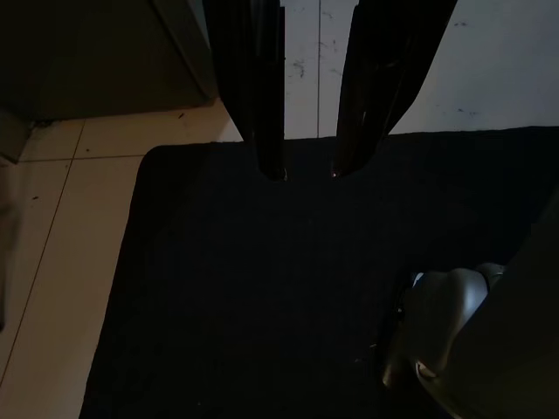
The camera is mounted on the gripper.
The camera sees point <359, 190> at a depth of 63.5cm.
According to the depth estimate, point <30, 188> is 84.3cm from the camera.
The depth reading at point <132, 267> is 68.3cm.
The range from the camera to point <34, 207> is 81.9cm.
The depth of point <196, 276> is 64.3cm.
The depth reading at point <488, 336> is 16.7cm.
